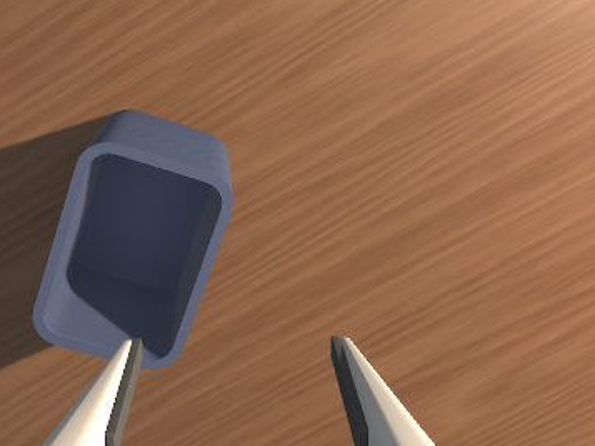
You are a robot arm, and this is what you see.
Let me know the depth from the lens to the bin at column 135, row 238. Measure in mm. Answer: 407 millimetres
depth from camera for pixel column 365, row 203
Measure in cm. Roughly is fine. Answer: 42 centimetres
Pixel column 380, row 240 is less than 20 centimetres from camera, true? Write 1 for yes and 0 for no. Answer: 0
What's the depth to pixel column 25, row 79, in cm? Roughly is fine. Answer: 37 centimetres
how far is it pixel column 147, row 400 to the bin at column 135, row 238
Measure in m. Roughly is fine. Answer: 0.12 metres
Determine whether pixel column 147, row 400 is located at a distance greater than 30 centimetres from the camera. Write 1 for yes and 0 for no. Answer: 1
